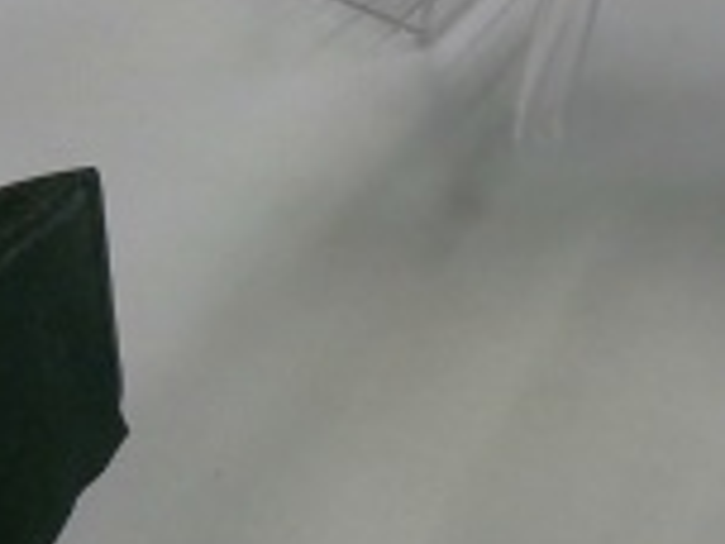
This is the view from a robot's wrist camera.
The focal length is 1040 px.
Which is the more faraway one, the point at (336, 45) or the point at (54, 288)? the point at (336, 45)
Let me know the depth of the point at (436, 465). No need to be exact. approximately 268 mm
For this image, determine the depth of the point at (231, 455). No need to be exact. approximately 268 mm
